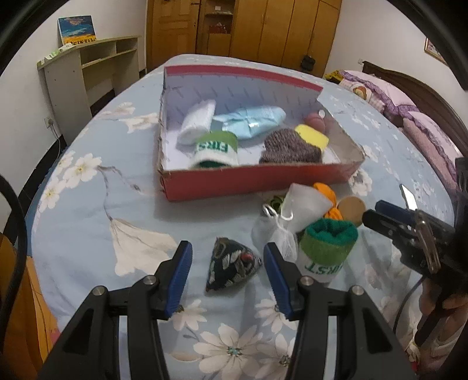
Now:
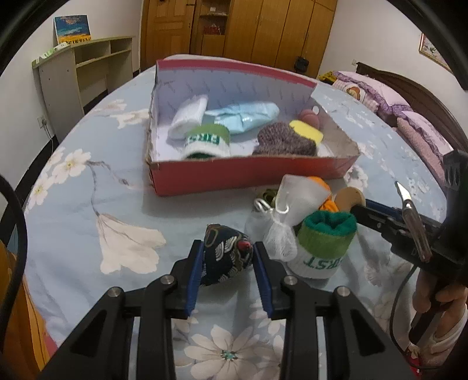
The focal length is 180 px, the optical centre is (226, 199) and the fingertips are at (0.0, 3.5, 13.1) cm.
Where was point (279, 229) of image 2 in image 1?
[282, 235]
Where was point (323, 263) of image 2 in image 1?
[322, 269]
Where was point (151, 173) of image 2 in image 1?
[162, 180]
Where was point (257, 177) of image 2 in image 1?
[264, 183]
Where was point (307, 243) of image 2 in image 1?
[308, 250]
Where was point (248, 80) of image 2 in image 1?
[255, 85]
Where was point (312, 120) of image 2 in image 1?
[318, 124]
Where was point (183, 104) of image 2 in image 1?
[192, 109]
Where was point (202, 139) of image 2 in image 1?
[211, 147]
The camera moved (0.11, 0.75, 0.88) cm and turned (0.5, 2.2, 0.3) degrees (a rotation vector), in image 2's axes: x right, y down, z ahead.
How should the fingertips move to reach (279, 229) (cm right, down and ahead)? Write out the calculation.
Match in image 1: (282, 235)
Lens distortion: small
Without the rotation = (282, 235) rotated by (-0.5, -2.2, -0.3) degrees = (275, 236)
Shift in y = 236 − 229 = 7 px, too small to triangulate
Estimated depth ≈ 13.4 cm
Right of the camera ≈ 4.2 cm
Down from the camera ≈ 2.3 cm
Offset = (right, down, depth) − fingertips = (4.2, 2.3, 13.4) − (0.0, 3.5, 13.1) = (4.2, -1.2, 0.3) cm
Would closing now pinch that exact spot? maybe
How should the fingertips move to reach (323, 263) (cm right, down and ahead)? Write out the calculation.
Match in image 1: (322, 269)
Lens distortion: too large to triangulate
Estimated depth ≈ 12.0 cm
Right of the camera ≈ 7.6 cm
Down from the camera ≈ 5.0 cm
Offset = (right, down, depth) − fingertips = (7.6, 5.0, 12.0) − (0.0, 3.5, 13.1) = (7.6, 1.5, -1.1) cm
Would closing now pinch that exact spot? no
